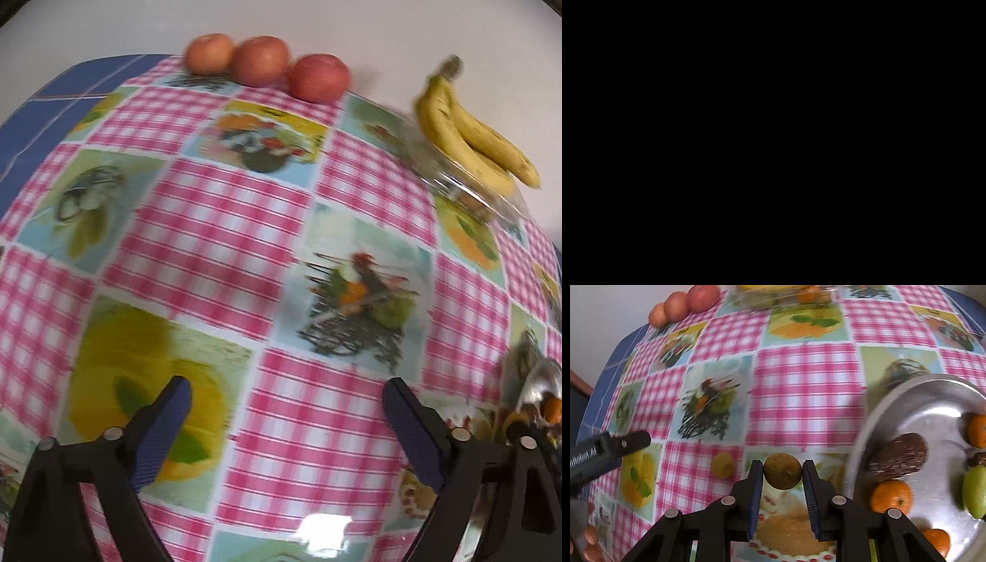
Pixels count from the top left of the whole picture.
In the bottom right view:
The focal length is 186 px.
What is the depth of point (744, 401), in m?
0.212
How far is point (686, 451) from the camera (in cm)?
20.9
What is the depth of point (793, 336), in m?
0.230
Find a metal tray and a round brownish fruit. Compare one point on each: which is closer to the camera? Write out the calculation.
Metal tray: pixel (933, 398), depth ≈ 14.4 cm
Round brownish fruit: pixel (783, 472), depth ≈ 11.7 cm
Comparison: 11.7 < 14.4
Closer to the camera: round brownish fruit
